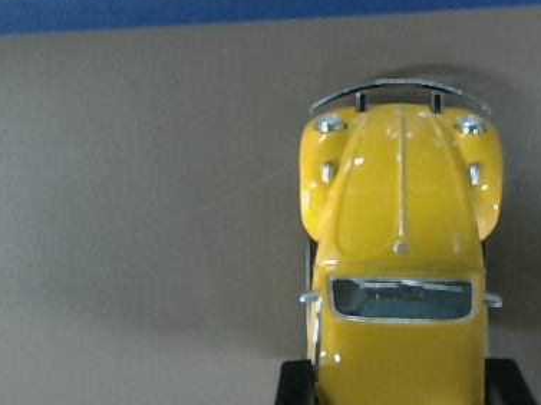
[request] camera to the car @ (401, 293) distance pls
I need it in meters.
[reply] 0.138 meters
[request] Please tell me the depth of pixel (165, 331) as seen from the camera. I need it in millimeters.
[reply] 192 millimeters
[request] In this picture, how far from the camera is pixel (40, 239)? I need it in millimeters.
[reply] 191 millimeters
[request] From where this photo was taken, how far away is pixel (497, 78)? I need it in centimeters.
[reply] 16.7 centimeters
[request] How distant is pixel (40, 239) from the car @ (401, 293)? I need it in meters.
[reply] 0.104 meters
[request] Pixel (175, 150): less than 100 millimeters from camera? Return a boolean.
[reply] false
